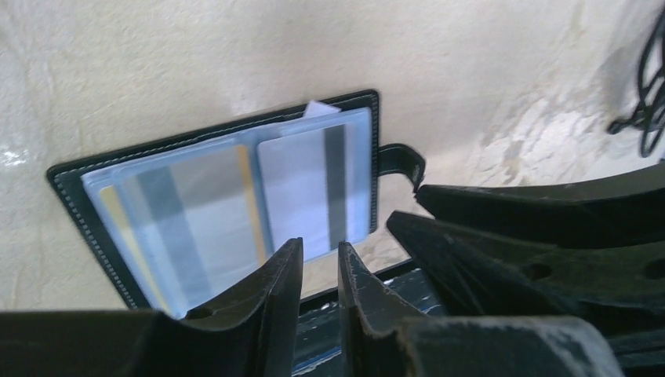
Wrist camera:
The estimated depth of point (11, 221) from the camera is 13.6 centimetres.
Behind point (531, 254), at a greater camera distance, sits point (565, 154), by 23.1 centimetres.
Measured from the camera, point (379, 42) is 18.1 centimetres away.
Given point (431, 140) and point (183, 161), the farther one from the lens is point (431, 140).
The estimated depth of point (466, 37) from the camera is 20.9 centimetres.
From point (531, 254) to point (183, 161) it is 14.5 centimetres.
